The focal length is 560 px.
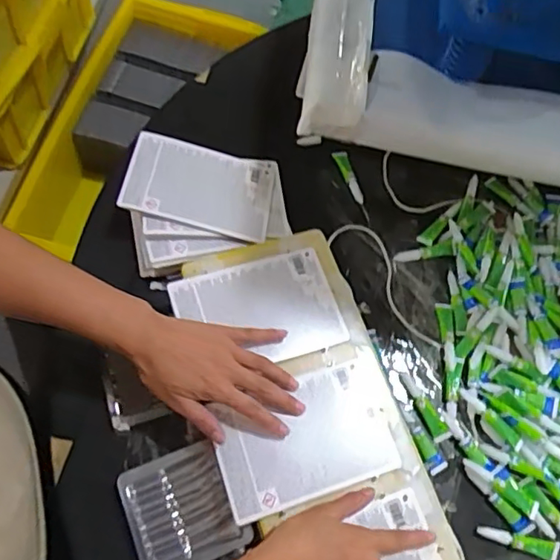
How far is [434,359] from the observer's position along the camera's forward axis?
2.077 feet

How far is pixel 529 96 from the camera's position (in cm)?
58.3

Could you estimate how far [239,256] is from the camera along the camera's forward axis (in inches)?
24.55

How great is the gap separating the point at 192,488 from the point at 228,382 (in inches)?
4.46

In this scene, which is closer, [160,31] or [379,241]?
[379,241]

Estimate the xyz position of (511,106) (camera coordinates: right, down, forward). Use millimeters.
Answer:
(240, -180, 581)

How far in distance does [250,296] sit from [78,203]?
552 mm

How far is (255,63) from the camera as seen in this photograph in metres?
0.867

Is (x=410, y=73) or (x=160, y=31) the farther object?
(x=160, y=31)

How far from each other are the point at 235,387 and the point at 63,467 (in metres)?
0.198

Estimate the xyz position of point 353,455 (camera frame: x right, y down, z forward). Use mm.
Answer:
(70, 169, 539)

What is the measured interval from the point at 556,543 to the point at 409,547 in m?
0.169

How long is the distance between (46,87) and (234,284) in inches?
21.06

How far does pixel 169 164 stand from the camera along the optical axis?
65.7 cm

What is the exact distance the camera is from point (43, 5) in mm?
827

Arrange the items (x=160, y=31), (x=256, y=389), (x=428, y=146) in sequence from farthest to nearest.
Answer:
1. (x=160, y=31)
2. (x=428, y=146)
3. (x=256, y=389)

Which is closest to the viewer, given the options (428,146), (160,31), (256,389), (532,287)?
(256,389)

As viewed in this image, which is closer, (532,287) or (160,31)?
(532,287)

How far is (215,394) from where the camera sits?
51.1 cm

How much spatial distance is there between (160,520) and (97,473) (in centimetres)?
8.1

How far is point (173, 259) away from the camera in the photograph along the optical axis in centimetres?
61.8

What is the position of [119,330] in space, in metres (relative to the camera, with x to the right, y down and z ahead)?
(-0.143, 0.045, 0.497)

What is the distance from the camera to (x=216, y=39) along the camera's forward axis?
42.66 inches
